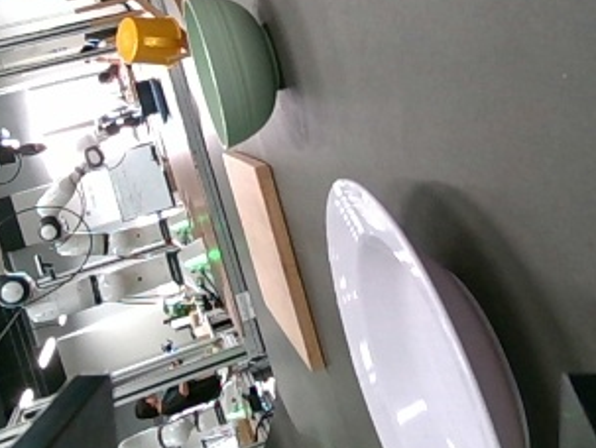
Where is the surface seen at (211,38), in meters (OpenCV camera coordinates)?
(-0.066, -0.144, 0.583)

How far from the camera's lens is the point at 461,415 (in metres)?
0.39

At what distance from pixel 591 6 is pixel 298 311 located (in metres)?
0.68

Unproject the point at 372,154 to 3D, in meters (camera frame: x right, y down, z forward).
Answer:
(0.044, -0.041, 0.439)

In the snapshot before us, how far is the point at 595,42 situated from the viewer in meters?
0.20

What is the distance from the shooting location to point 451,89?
30.1cm

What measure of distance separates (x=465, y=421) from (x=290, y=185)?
1.258 ft

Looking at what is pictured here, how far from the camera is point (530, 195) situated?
263 millimetres

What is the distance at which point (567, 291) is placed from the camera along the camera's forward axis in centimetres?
26.0

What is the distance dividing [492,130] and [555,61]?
0.06 meters

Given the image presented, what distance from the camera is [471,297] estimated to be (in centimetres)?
34.5

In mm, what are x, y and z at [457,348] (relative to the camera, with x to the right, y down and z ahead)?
(57, 44, 274)

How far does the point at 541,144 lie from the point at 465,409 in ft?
0.60

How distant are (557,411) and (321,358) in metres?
0.57

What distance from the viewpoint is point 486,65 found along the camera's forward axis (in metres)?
0.26

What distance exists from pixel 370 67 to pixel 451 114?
94mm

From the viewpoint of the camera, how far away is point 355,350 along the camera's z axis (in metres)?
0.47

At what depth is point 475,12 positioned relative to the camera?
0.26 m
